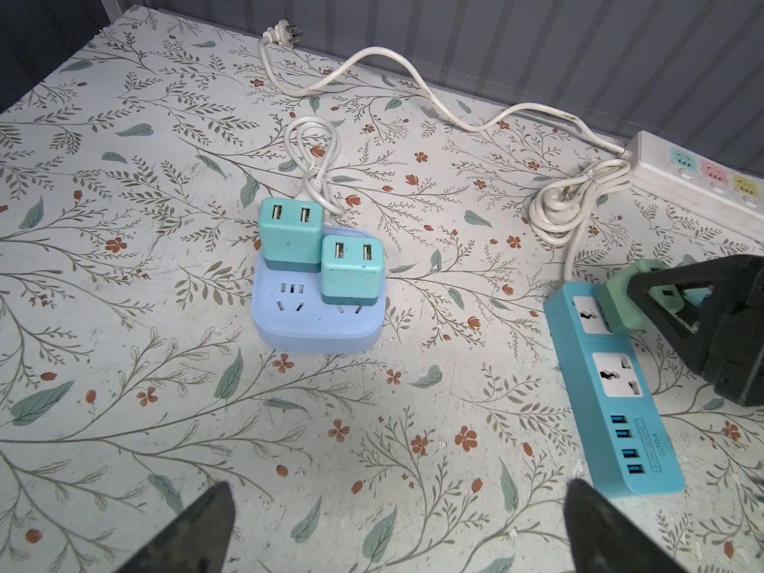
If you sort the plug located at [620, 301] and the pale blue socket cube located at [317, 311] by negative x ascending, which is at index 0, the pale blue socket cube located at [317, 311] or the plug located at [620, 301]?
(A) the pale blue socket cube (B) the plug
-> B
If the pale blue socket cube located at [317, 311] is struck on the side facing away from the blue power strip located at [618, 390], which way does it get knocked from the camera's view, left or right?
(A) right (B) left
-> A
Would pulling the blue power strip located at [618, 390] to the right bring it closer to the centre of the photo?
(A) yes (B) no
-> B
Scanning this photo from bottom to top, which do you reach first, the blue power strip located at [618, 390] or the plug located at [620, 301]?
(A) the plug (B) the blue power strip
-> B
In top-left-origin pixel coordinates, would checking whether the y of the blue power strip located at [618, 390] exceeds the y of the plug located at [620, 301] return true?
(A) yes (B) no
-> A
